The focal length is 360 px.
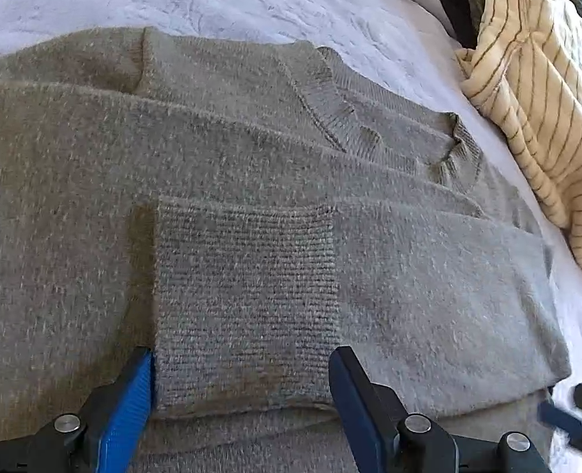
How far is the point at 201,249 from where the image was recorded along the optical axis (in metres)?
0.128

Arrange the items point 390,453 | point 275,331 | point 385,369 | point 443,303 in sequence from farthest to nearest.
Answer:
point 443,303
point 385,369
point 275,331
point 390,453

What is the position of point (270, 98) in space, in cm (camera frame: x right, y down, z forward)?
(-0.9, -7.0, 17.2)

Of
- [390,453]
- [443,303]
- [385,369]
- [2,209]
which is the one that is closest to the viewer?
[390,453]

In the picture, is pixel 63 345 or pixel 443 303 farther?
pixel 443 303

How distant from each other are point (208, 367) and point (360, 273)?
8.4 cm

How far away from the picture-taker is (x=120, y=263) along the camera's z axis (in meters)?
0.112

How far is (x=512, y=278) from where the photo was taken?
0.831 feet

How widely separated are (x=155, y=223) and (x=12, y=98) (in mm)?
81

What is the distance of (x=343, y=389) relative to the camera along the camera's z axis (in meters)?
0.098

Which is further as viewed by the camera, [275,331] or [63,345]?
[275,331]

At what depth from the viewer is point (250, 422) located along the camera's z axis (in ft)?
0.391

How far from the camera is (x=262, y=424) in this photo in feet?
0.398

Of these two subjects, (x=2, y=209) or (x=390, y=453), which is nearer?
(x=390, y=453)

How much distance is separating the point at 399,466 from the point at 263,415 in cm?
7.1

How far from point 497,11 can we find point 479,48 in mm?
98

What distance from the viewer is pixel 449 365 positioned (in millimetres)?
185

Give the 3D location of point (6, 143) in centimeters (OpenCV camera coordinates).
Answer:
(-10.4, -3.7, 9.8)

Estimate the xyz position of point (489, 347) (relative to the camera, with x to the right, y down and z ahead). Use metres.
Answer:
(0.140, 0.073, 0.211)

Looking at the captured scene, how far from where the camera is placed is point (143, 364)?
0.313 feet

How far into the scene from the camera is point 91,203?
111 mm

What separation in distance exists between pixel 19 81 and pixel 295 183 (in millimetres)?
130
